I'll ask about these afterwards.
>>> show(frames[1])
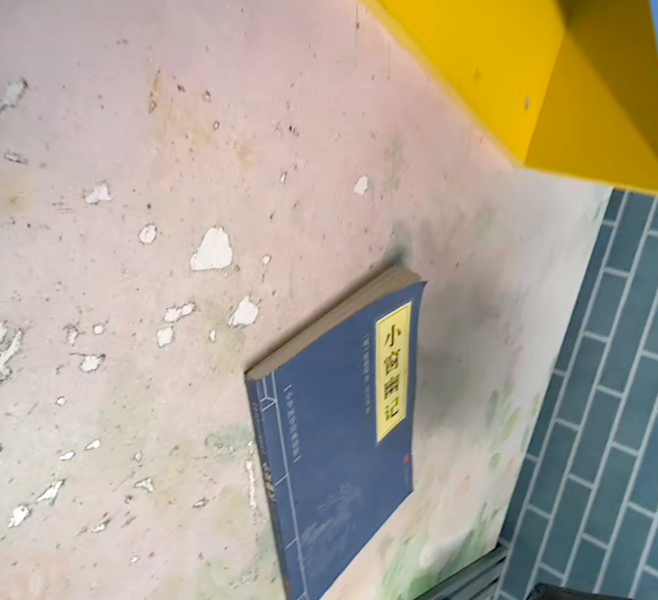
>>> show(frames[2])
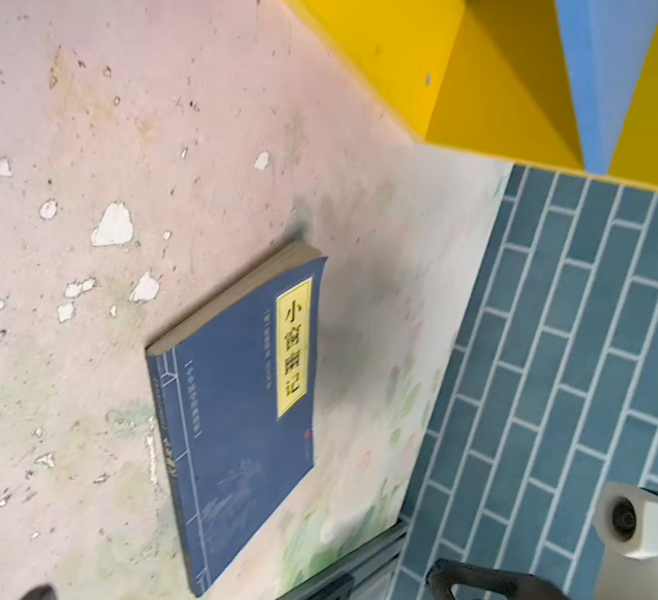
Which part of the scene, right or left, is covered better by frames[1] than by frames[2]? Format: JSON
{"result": "left"}
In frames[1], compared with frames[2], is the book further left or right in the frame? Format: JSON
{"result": "right"}
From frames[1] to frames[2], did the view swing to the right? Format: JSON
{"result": "yes"}
